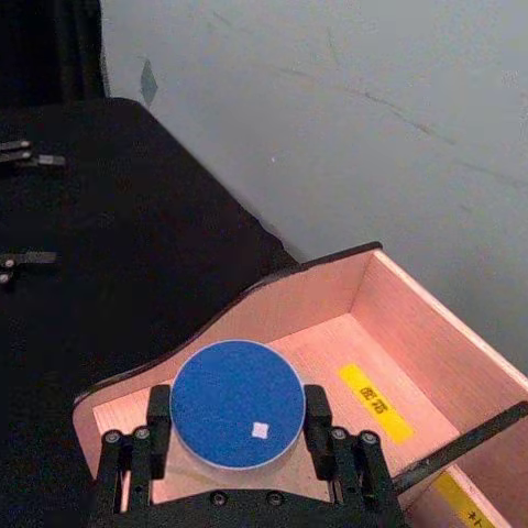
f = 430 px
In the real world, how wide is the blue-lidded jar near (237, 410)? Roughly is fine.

Approx. 46 millimetres.

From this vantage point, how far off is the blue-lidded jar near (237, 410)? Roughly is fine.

Approx. 149 millimetres.

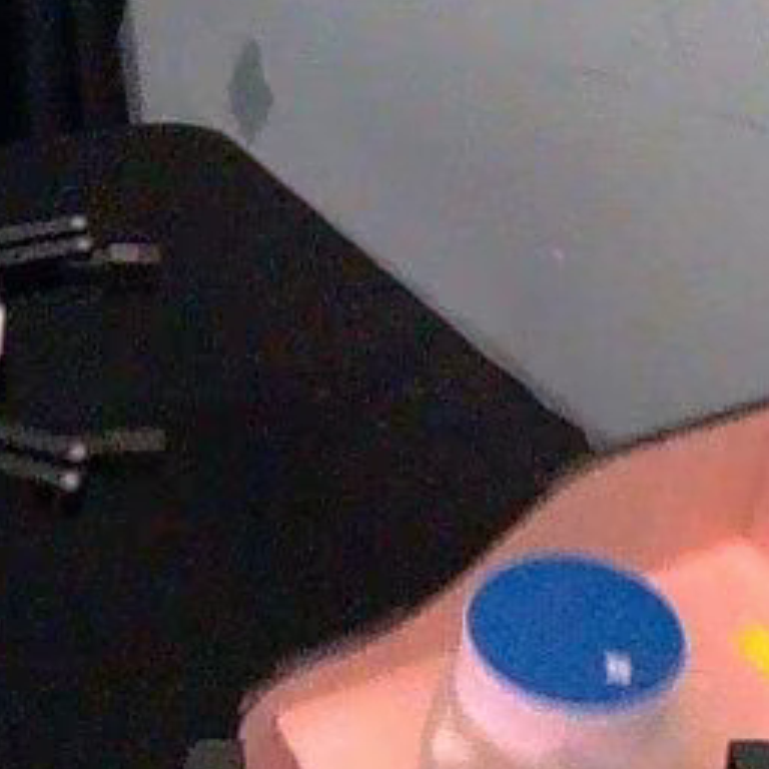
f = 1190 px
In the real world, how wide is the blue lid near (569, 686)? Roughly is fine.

Approx. 48 millimetres.

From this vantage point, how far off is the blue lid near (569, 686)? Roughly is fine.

Approx. 250 millimetres.

